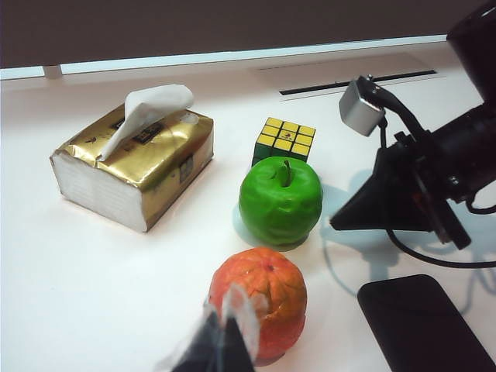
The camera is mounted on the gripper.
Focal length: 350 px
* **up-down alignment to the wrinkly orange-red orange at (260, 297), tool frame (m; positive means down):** 0.091
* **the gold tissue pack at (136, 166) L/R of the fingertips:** left
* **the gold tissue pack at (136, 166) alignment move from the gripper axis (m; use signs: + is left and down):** 0.098, 0.056
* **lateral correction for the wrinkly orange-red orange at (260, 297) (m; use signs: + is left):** -0.012
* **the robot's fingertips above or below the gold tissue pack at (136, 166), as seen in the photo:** below
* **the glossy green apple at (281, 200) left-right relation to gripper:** right
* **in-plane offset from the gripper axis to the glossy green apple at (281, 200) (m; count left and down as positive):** -0.030, 0.074
